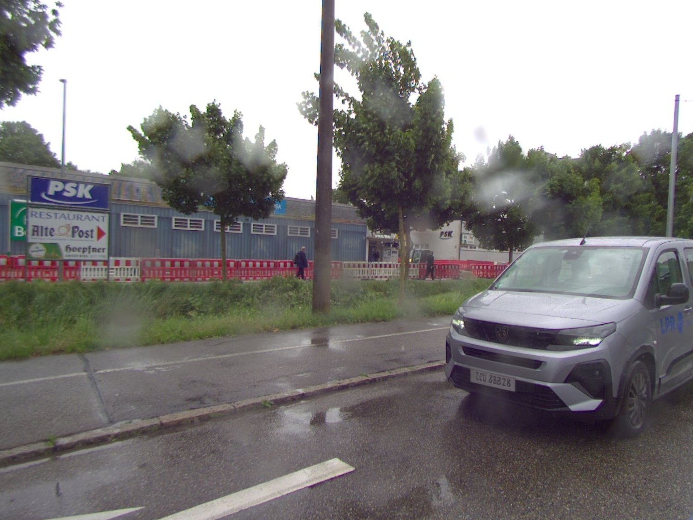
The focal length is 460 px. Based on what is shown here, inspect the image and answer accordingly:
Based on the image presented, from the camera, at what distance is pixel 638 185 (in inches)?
1352

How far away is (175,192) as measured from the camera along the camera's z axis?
631 inches

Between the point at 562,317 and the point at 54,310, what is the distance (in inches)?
492

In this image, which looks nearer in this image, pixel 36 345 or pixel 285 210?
pixel 36 345

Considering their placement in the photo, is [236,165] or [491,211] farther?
[491,211]

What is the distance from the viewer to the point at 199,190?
15771 millimetres

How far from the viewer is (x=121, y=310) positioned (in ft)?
42.9

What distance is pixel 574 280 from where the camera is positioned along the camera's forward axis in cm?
610

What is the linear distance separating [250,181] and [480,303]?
42.0 ft

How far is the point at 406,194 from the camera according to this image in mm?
12161

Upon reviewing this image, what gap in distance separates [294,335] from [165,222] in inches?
971

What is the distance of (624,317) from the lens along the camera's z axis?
387cm

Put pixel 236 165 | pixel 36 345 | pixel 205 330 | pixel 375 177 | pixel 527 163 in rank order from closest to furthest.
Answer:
pixel 36 345 → pixel 205 330 → pixel 375 177 → pixel 236 165 → pixel 527 163

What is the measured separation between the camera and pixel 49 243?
1375cm

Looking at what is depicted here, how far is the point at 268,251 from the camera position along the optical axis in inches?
1406

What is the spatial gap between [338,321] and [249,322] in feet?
6.57

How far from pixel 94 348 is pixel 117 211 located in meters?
24.6

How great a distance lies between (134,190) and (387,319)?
26422 millimetres

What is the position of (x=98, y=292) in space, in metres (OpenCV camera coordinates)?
(-7.09, 0.90, 13.38)

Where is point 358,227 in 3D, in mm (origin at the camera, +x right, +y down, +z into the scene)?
(1070, -2817, 41410)

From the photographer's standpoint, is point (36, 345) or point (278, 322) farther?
point (278, 322)

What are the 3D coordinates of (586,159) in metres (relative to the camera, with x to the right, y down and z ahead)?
(18.56, -7.44, 35.25)

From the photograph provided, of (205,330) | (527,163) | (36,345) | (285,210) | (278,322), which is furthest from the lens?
(285,210)
